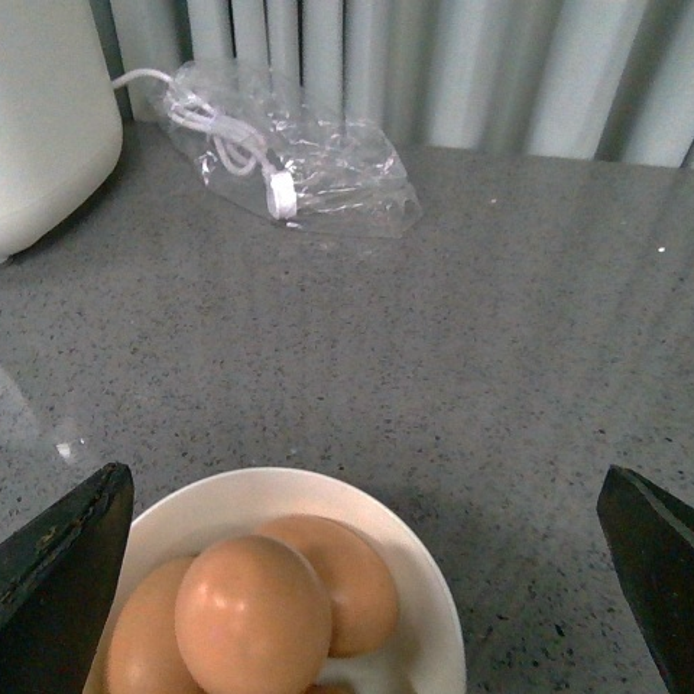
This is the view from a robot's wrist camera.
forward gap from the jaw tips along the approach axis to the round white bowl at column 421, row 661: 3.0 cm.
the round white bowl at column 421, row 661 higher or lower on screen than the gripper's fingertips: Lower.
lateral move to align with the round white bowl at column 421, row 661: Right by 2.7 cm.
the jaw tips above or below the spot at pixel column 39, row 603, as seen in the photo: Above.
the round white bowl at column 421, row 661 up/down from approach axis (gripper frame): Down by 10.2 cm.
